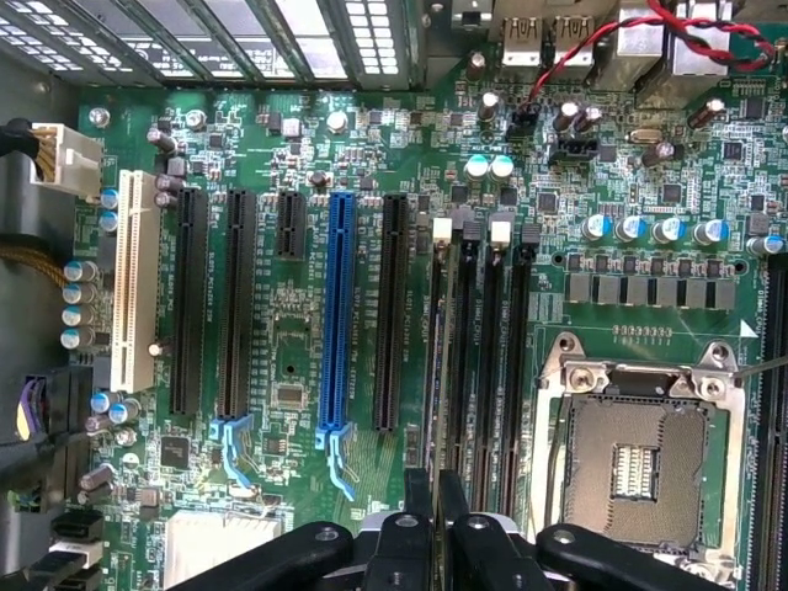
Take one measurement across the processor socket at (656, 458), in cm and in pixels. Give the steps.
Real size: about 7.7 cm
Endpoints: (534, 452), (742, 463)
Apparent size = sqrt((742 - 534)^2 + (463 - 452)^2) = 208 px
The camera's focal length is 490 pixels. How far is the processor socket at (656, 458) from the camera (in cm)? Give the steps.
Depth = focal length * real size / apparent size = 490 * 7.7 / 208 = 18.1 cm
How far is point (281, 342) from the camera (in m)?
0.197
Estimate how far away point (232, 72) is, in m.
0.185
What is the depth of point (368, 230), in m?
0.193
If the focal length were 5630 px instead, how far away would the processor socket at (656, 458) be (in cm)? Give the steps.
Depth = focal length * real size / apparent size = 5630 * 7.7 / 208 = 208.4 cm
